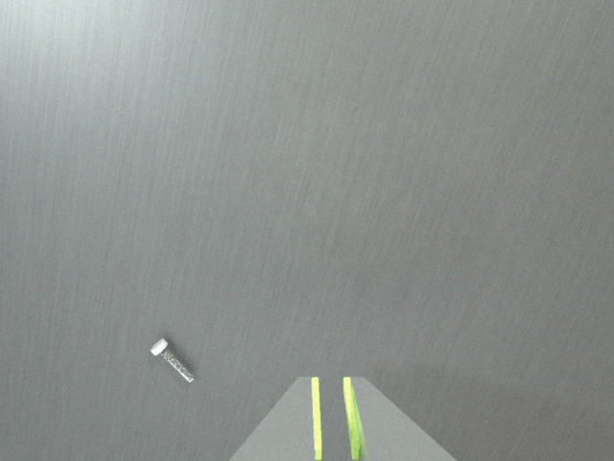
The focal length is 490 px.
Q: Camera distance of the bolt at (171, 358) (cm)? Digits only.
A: 20.9
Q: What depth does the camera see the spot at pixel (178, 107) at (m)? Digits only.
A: 0.181
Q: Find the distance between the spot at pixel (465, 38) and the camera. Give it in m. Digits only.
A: 0.173
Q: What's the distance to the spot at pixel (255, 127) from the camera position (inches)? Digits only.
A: 7.2
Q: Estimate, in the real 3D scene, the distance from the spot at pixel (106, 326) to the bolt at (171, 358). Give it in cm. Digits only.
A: 3.1
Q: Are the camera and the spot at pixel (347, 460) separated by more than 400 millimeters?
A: no
